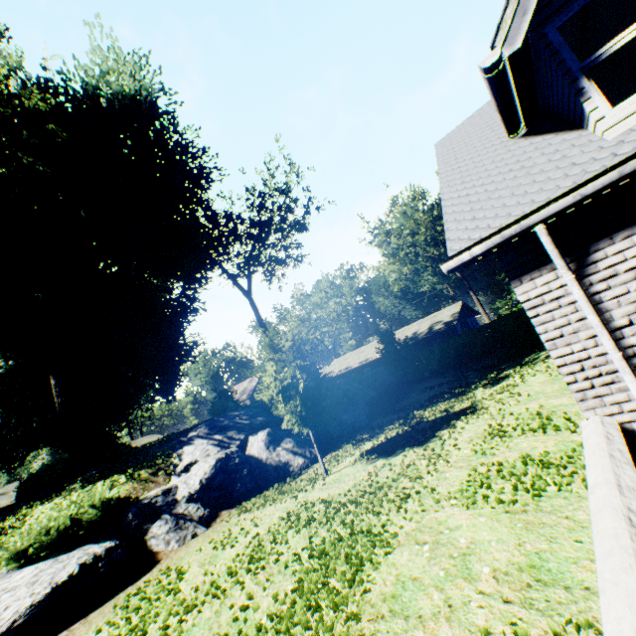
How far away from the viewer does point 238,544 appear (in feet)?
23.7

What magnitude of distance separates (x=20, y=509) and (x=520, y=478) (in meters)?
18.2

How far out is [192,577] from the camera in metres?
6.45

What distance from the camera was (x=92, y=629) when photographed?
5969 mm

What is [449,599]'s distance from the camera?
3.21 metres

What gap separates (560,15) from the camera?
4.04 m

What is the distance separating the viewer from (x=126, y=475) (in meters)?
12.0

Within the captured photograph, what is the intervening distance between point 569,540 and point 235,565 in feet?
18.3

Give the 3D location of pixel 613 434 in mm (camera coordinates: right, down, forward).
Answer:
(3183, 1257, 3424)

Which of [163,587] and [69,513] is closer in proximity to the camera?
[163,587]

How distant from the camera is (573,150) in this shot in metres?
4.24

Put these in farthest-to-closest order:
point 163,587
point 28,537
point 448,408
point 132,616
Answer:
point 448,408
point 28,537
point 163,587
point 132,616

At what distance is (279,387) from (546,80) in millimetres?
8583

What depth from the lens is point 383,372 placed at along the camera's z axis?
25.0 meters

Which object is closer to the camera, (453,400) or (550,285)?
(550,285)

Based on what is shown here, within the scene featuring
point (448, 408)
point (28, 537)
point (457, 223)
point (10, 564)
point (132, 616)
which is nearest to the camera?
point (457, 223)

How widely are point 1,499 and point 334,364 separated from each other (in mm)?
41347

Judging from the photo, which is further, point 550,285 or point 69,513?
point 69,513

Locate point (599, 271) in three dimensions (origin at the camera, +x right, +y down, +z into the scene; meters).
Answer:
(3.40, -0.56, 3.84)

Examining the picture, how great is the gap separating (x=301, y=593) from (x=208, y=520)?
6621mm

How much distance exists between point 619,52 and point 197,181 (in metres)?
21.2

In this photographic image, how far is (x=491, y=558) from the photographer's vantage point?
140 inches

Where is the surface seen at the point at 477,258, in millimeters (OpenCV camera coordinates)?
(2196, -814, 4379)
